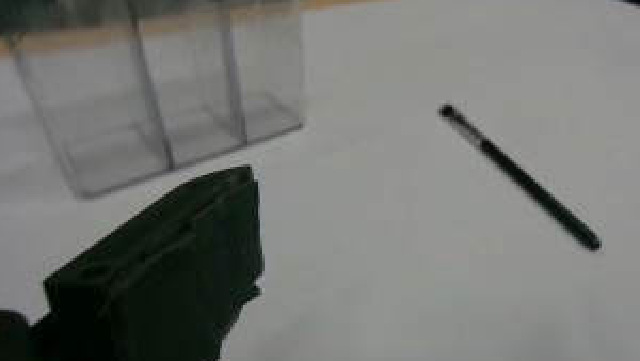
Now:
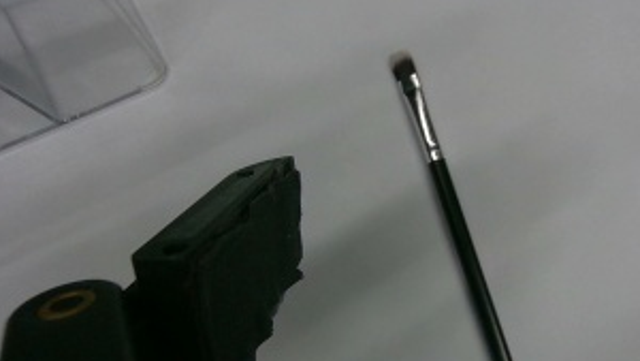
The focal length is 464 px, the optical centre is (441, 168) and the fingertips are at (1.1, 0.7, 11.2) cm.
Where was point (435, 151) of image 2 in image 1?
[480, 138]
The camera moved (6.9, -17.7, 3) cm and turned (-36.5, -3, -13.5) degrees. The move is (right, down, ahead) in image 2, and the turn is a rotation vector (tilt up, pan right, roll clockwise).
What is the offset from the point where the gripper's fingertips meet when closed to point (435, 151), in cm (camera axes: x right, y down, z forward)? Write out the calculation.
Match in image 1: (480, 138)
Lens distortion: small
Without the rotation = (480, 138) rotated by (36.5, 3, 13.5) degrees = (571, -203)
Disparity in y = -203 - 151 = -354 px
Pixels from centre = -203 - 168 = -371 px
Depth = (focal length × move down - pixels from centre × move ahead) / disparity = (464 × (-17.7) - (-371) × 3) / (-354) = (-8212.8 - (-1113)) / (-354) = -7099.8 / (-354) = 20.1 cm
Right of the camera = (x - centre x) × depth / focal length = (435 - 441) × 20.1 / 464 = -0.3 cm
Down from the camera = (y - centre y) × depth / focal length = (151 - 168) × 20.1 / 464 = -0.7 cm
From the fingertips = (right, down, depth) - fingertips = (-0.3, -0.7, 20.1) - (1.1, 0.7, 11.2) = (-1.4, -1.4, 8.9) cm
Would closing now pinch that exact spot? no
